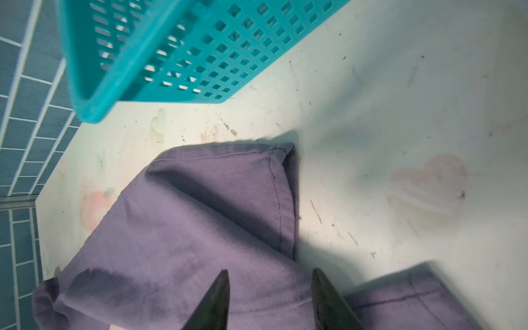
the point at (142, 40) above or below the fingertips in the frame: Above
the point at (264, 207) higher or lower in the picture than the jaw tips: Higher
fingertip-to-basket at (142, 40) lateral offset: Left 5 cm
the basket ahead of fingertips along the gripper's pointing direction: 3 cm
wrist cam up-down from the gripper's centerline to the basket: Up 10 cm
